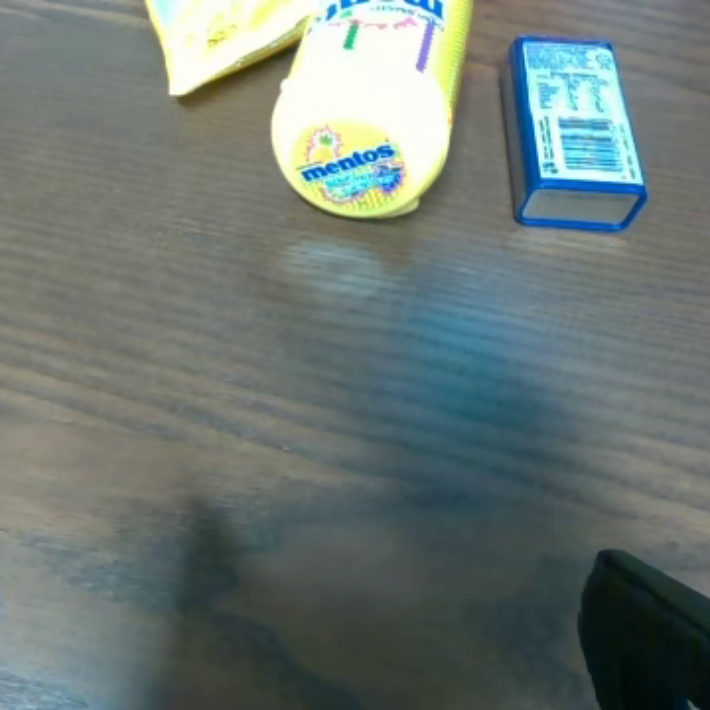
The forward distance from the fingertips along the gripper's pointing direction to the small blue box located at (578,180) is 14.3 centimeters.
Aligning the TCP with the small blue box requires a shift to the right.
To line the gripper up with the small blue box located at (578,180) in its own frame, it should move 9.8 centimeters right and 3.2 centimeters up.
